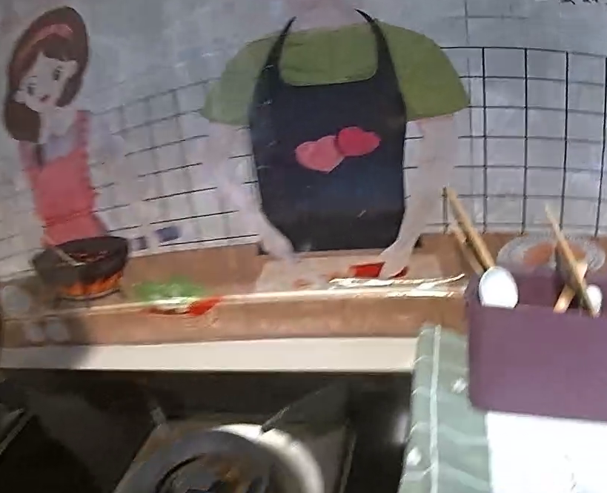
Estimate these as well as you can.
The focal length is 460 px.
Can you measure the spot at (255, 293) to the spot at (175, 79)?
A: 86 millimeters
B: 272 millimeters
C: 49 millimeters
D: 153 millimeters
B

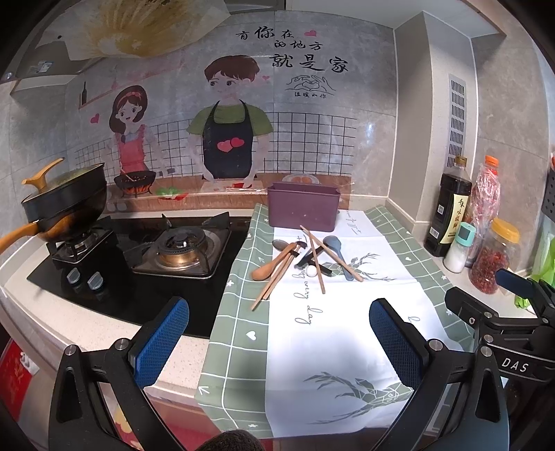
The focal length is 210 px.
Can you measure the spot at (282, 176) to the spot at (307, 332)?
A: 3003 millimeters
B: 1647 millimeters
C: 903 millimeters
D: 495 millimeters
D

